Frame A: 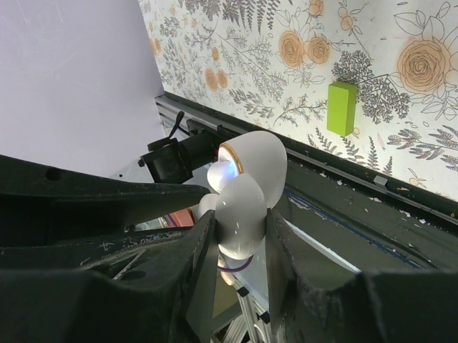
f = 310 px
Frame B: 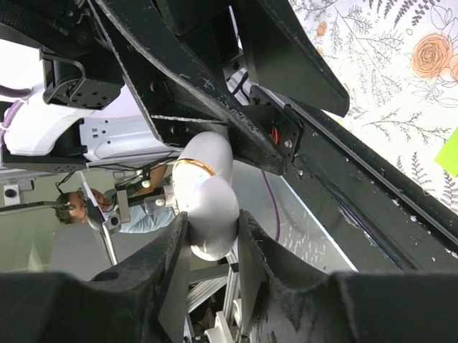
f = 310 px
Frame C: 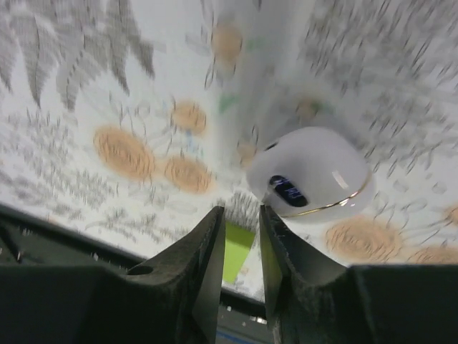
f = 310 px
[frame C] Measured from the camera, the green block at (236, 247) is 19.0 cm away.
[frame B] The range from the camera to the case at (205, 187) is 12.4 cm.
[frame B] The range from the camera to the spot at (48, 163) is 44.5 cm.
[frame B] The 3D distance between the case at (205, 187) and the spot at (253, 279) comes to 5.3 cm.
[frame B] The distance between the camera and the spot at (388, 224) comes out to 36.6 cm.
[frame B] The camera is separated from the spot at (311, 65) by 16.3 cm.
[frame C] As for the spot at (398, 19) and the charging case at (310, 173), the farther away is the charging case at (310, 173).
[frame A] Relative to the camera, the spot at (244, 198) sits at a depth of 12.3 cm.
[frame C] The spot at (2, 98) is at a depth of 19.0 cm.
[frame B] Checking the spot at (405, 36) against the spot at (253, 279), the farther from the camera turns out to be the spot at (405, 36).
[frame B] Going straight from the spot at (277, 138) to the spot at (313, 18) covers 20.2 cm.
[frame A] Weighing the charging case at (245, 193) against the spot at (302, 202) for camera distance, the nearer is the charging case at (245, 193).
